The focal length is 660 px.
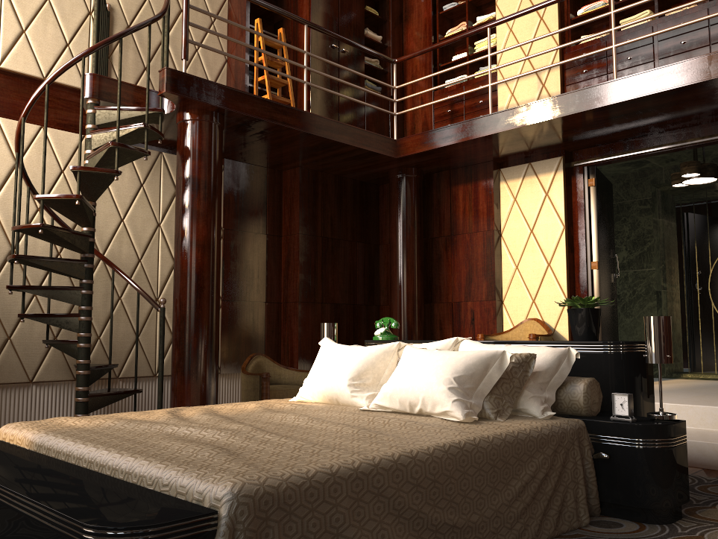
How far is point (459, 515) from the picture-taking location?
6.19 ft

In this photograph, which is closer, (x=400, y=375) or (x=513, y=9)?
(x=400, y=375)

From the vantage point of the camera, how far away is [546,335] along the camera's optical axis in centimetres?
499

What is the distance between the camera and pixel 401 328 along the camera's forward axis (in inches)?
231

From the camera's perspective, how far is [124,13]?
201 inches

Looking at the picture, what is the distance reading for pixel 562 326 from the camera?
530cm

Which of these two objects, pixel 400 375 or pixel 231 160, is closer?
pixel 400 375

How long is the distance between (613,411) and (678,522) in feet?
1.46

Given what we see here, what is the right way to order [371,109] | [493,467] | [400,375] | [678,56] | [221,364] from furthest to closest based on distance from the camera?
1. [371,109]
2. [221,364]
3. [678,56]
4. [400,375]
5. [493,467]

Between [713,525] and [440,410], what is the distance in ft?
3.47

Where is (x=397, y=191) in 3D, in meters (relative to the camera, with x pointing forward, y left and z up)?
(6.01, -0.35, 0.70)

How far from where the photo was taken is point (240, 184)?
5.77 metres

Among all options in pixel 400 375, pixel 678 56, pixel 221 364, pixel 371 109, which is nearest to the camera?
pixel 400 375

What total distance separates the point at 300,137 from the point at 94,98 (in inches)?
59.5

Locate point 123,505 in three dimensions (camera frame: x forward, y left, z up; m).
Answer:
(1.41, 0.51, -0.51)

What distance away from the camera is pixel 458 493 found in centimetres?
189

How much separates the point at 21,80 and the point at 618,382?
430 cm

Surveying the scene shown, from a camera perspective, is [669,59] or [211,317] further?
[669,59]

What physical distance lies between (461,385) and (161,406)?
8.34 ft

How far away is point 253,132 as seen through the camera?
4.95 metres

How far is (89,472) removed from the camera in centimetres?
176

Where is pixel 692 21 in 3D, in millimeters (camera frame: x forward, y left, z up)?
(4084, -2055, 1526)

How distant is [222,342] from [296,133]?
6.07ft
